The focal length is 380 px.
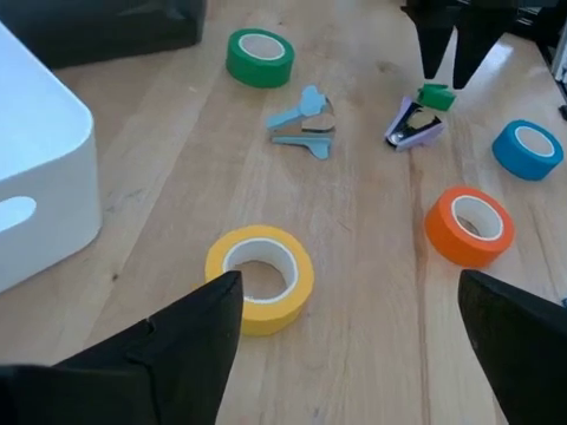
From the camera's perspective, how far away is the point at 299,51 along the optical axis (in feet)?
1.36

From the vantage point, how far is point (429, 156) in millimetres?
349

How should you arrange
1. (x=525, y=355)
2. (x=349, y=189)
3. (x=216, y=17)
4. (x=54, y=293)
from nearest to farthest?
(x=525, y=355), (x=54, y=293), (x=349, y=189), (x=216, y=17)

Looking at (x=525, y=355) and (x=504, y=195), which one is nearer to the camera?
(x=525, y=355)

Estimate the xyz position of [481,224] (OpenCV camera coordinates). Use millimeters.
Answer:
(158, 10, 293)

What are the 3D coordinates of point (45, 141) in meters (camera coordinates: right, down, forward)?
(-0.155, -0.047, 0.263)

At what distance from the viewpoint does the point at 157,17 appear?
1.110 ft

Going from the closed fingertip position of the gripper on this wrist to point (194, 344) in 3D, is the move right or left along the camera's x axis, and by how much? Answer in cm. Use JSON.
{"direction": "left", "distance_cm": 3.6}

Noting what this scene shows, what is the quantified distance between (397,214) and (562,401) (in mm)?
238

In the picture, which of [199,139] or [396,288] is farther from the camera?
[199,139]

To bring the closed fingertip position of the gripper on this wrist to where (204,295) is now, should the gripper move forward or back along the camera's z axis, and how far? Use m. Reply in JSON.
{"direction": "back", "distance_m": 0.019}

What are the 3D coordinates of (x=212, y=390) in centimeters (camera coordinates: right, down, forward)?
(-1.6, 3.9, 8.5)

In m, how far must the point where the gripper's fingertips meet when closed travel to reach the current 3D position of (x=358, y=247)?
0.17

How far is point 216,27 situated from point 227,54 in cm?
6.8

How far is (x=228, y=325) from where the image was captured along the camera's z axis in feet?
0.31

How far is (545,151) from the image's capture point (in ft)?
1.14

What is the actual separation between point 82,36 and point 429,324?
338 millimetres

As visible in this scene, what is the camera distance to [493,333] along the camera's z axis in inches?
3.34

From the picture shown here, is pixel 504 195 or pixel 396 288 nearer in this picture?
pixel 396 288

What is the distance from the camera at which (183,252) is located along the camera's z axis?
0.802 ft

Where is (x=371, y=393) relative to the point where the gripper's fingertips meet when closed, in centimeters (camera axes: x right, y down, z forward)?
(3.1, 8.2, 10.2)

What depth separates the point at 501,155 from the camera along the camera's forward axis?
36.2 centimetres

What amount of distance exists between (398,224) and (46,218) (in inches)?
8.88

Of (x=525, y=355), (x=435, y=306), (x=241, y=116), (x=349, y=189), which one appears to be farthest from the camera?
(x=241, y=116)

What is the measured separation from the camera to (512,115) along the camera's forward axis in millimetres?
424

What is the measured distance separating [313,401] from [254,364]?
0.04 metres

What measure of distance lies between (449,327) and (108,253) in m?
0.22
